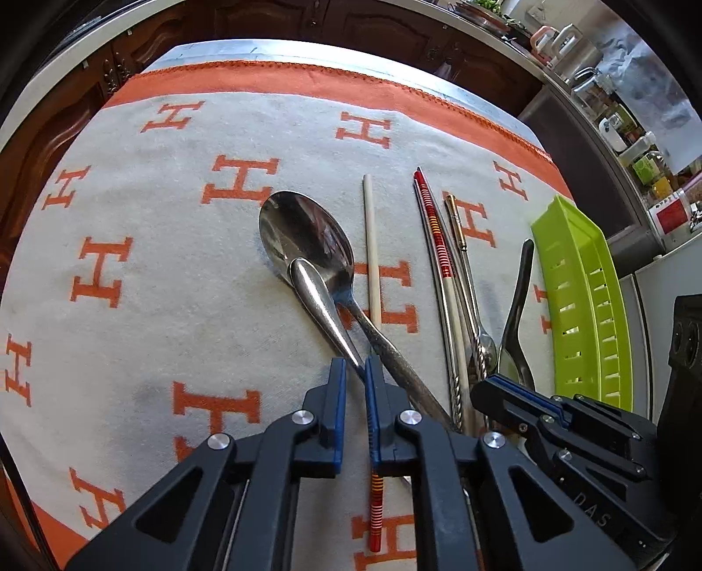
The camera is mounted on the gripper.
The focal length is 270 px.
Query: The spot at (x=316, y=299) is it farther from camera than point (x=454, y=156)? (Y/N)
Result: N.
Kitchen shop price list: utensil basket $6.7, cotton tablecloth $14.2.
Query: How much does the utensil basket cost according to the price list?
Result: The utensil basket costs $6.7.
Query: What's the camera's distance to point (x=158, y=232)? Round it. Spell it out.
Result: Thirteen centimetres.
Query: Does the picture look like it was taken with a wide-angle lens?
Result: Yes, straight edges look curved and the corners are dark, as with a fisheye lens.
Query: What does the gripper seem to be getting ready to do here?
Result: It seems to be about to pick up or sort the utensils laid out on the table.
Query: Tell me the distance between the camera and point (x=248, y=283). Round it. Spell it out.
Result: Fourteen centimetres.
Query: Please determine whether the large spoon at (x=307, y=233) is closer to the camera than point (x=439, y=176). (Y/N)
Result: Y.
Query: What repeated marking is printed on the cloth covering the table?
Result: Orange letter H shapes
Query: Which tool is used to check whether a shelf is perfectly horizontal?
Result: A spirit level
